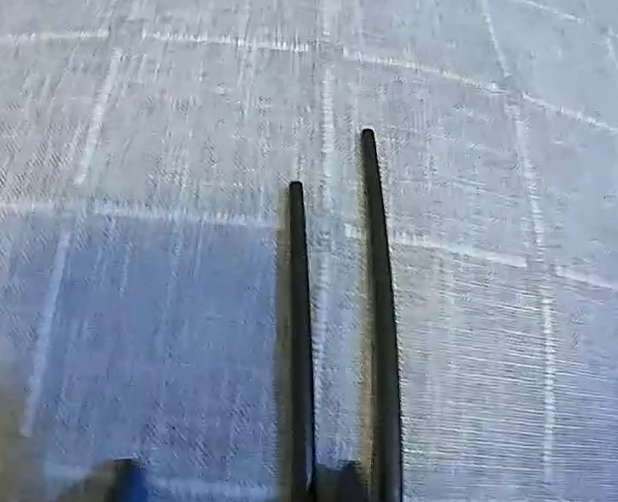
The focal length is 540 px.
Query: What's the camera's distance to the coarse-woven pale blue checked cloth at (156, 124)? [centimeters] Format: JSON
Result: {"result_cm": 15.4}
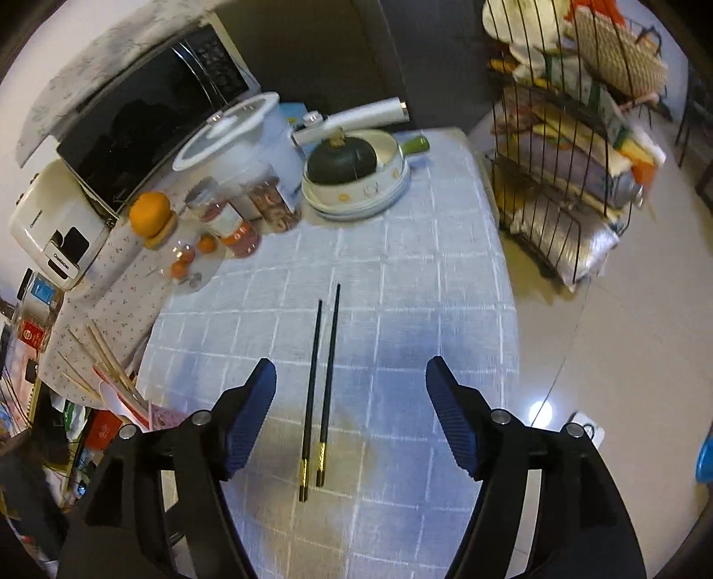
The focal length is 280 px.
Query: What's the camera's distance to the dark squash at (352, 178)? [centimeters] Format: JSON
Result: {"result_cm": 34.4}
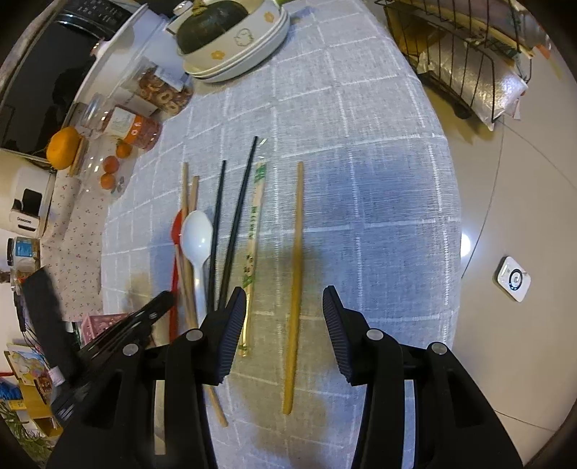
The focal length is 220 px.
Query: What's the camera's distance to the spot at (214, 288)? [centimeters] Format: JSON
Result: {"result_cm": 21.8}
